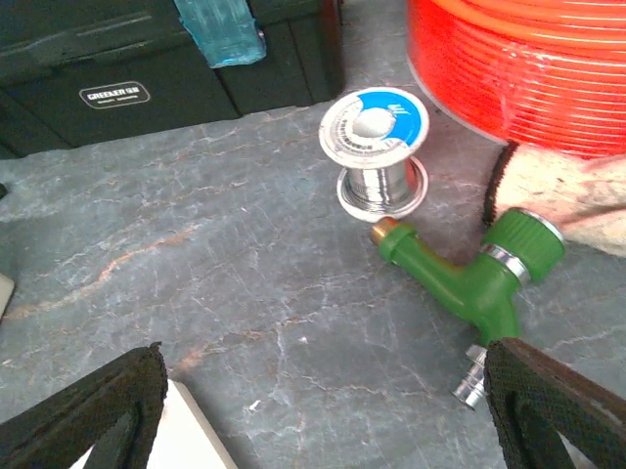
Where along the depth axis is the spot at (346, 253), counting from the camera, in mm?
Roughly 256 mm.

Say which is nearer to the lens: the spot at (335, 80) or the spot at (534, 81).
The spot at (534, 81).

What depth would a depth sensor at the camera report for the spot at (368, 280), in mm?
Roughly 242 mm.

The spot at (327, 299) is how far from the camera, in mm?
Roughly 243 mm.

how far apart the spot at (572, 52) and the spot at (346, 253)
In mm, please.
Roughly 165 mm.

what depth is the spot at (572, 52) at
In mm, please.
Roughly 191 mm.

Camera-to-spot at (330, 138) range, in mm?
Roughly 227 mm.

